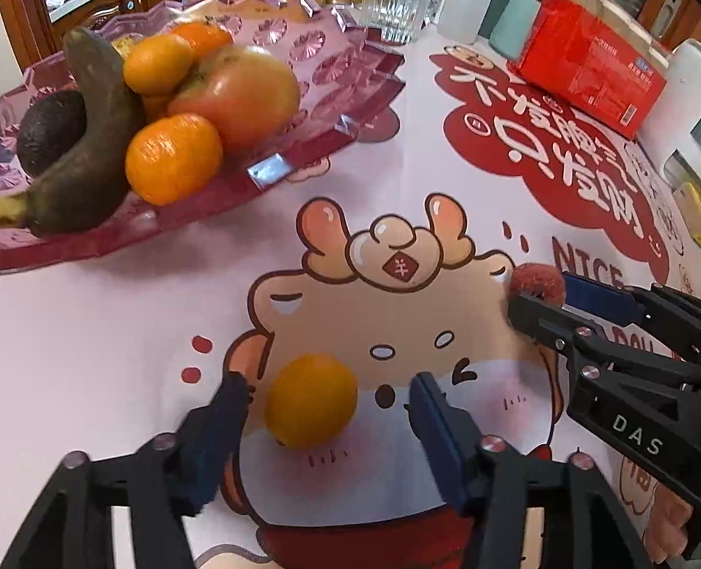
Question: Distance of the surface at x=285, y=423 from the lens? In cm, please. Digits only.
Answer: 10.2

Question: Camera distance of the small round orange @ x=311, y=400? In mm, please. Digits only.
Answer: 105

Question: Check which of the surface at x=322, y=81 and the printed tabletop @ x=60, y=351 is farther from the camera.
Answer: surface at x=322, y=81

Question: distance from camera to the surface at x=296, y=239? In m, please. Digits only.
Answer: 0.162

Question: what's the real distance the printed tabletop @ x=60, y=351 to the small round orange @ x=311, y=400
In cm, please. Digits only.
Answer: 13.0

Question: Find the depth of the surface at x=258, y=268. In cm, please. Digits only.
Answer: 15.1

